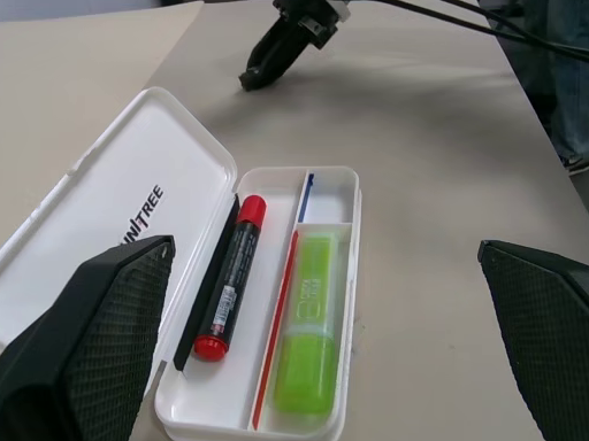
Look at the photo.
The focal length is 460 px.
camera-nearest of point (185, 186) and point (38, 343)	point (38, 343)
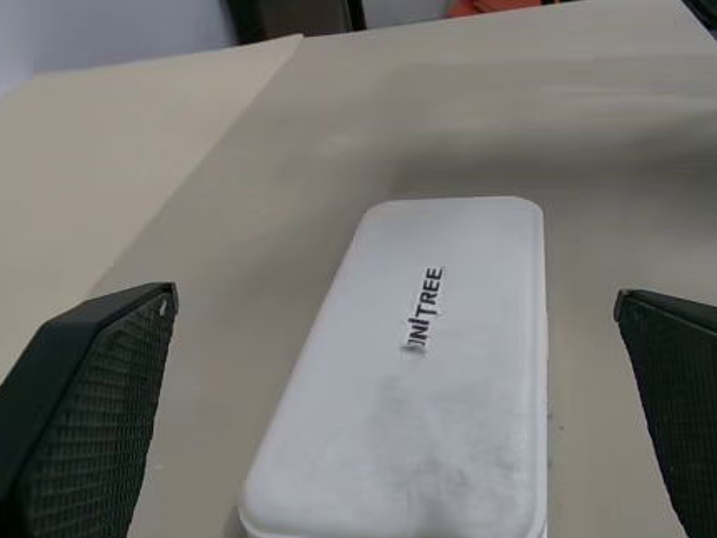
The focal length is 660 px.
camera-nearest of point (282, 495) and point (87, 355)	point (87, 355)
